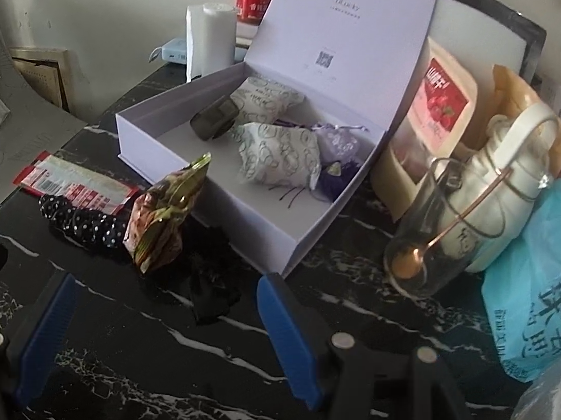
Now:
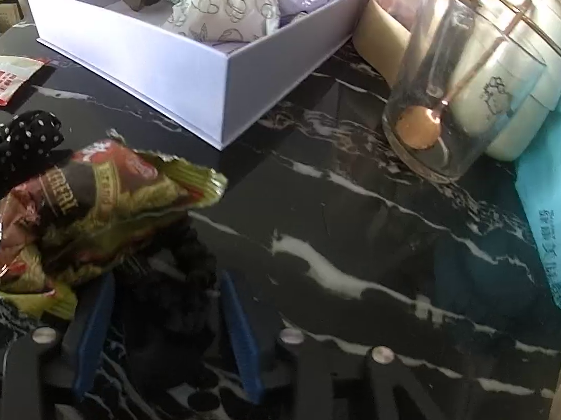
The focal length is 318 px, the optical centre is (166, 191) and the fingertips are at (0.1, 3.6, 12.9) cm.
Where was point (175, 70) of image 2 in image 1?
[253, 234]
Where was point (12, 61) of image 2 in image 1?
[101, 181]
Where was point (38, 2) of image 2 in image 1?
[125, 129]
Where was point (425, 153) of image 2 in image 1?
[409, 281]
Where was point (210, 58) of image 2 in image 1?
[286, 239]
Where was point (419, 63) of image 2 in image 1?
[418, 210]
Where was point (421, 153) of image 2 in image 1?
[406, 281]
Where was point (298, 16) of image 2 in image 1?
[333, 166]
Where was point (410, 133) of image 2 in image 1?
[400, 268]
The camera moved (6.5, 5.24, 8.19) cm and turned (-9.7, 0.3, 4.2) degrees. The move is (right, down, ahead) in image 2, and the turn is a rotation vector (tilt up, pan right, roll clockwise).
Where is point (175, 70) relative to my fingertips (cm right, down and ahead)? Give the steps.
In image 1: (253, 234)
Lens distortion: too large to triangulate
Estimated depth: about 15.8 cm
Right of the camera: about 0.5 cm
Down from the camera: about -6.3 cm
From the fingertips = (right, down, depth) - fingertips = (0.5, -6.3, 15.8) - (0.1, 3.6, 12.9) = (0.4, -9.9, 2.9) cm
If I closed now, would that point be between the fingertips? no
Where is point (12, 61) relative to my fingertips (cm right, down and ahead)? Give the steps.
In image 1: (101, 181)
Lens distortion: too large to triangulate
Estimated depth: about 23.7 cm
Right of the camera: about -13.5 cm
Down from the camera: about -11.4 cm
From the fingertips = (right, down, depth) - fingertips = (-13.5, -11.4, 23.7) - (0.1, 3.6, 12.9) = (-13.6, -15.0, 10.8) cm
If I closed now, would that point be between the fingertips? no
